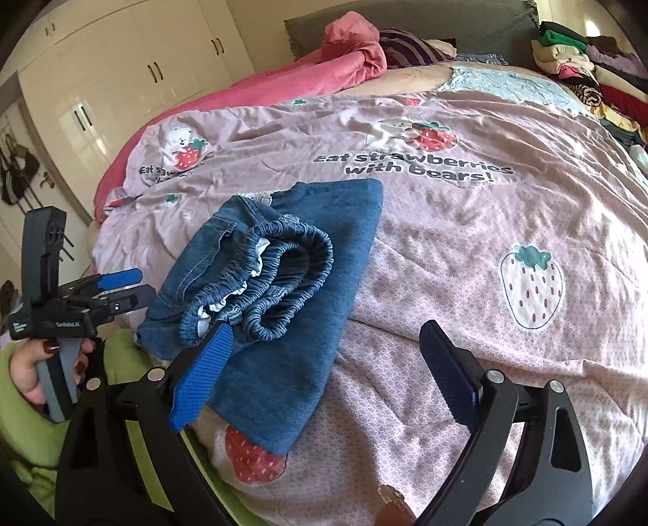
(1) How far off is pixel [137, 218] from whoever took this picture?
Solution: About 0.452 m
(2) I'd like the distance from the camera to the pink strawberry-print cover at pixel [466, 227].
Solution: About 0.191 m
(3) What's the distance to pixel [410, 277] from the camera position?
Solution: About 0.171 m
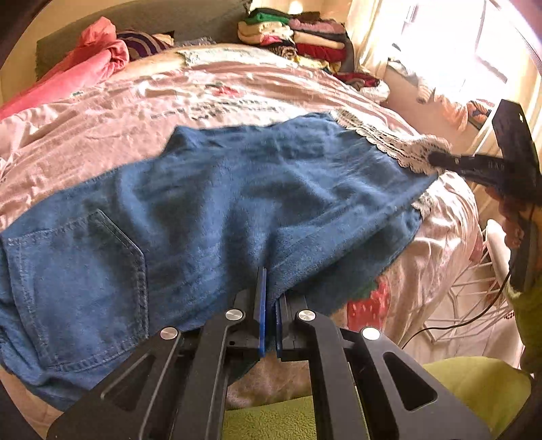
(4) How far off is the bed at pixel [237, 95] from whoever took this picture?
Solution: About 0.339 m
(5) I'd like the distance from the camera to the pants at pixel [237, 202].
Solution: About 0.158 m
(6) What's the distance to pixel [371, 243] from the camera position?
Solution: About 0.168 m
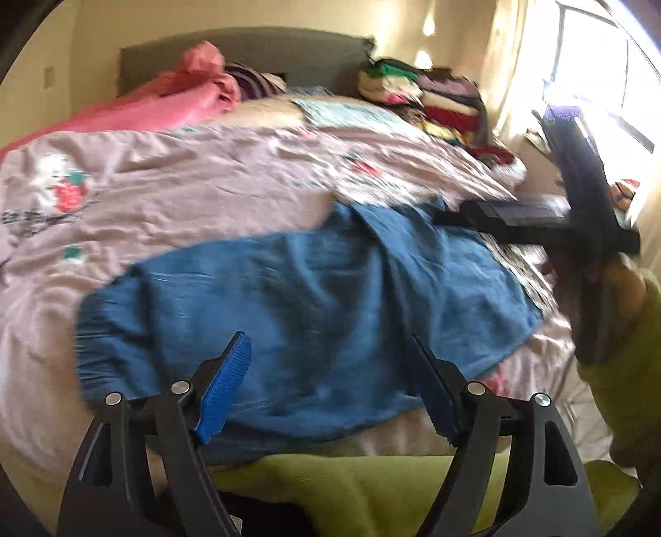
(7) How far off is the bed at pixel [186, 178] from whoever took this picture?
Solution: About 0.331 m
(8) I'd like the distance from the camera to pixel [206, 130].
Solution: About 0.495 m
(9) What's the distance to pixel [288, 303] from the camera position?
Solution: About 0.193 m
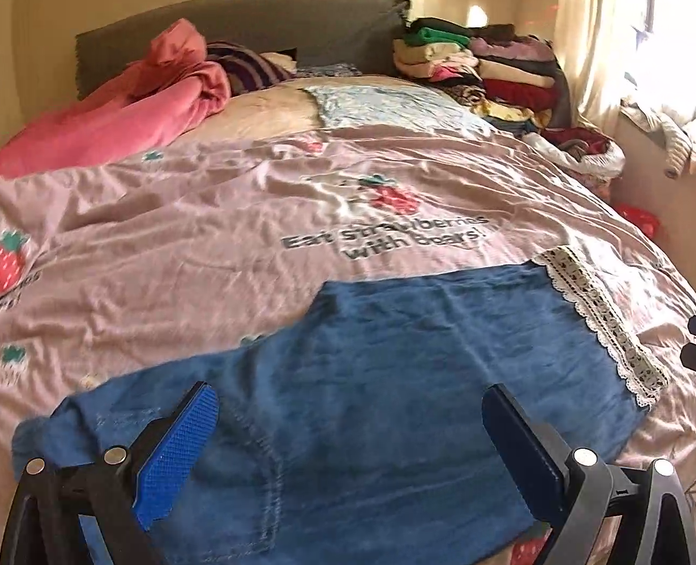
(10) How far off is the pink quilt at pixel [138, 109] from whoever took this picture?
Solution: About 0.615 m
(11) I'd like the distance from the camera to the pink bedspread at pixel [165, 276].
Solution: About 0.295 m
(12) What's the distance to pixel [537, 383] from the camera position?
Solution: About 0.213 m
